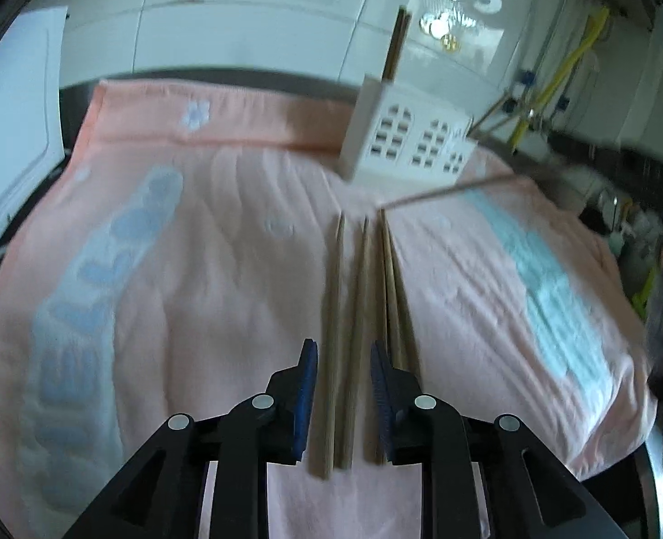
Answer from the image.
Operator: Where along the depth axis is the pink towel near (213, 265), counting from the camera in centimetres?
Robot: 20.1 cm
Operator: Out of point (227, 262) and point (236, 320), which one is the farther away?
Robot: Point (227, 262)
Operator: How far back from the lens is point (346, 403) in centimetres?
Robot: 15.3 cm
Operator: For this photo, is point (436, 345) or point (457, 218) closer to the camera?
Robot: Point (436, 345)
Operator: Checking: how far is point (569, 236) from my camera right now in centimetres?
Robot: 46.1 cm
